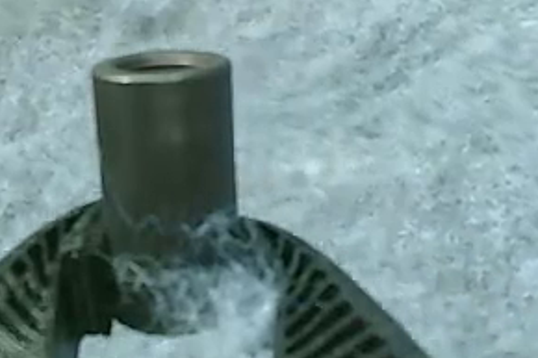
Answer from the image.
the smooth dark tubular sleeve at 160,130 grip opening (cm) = 1.7
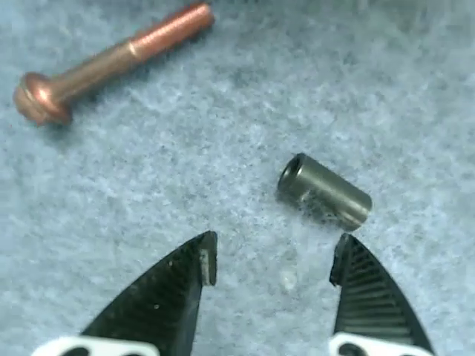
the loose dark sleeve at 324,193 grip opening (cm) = 1.8
